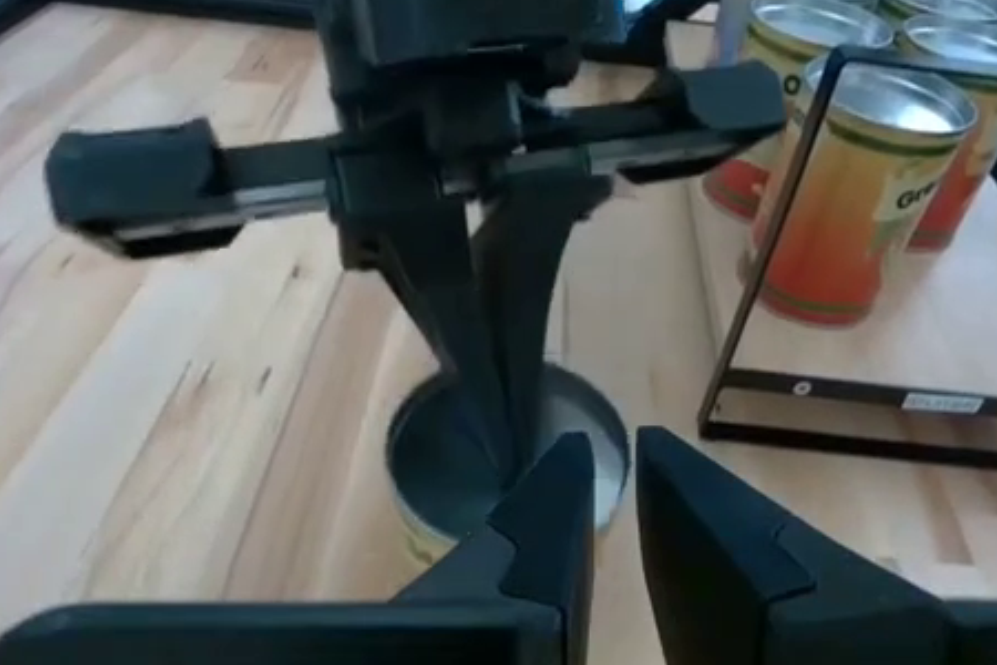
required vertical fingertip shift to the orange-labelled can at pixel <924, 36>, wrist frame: Up by 7.3 cm
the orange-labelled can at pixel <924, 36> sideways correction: Right by 17.0 cm
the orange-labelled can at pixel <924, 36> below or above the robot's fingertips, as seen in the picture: Above
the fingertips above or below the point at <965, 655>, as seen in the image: Above
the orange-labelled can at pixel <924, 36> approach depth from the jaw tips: 27.3 cm
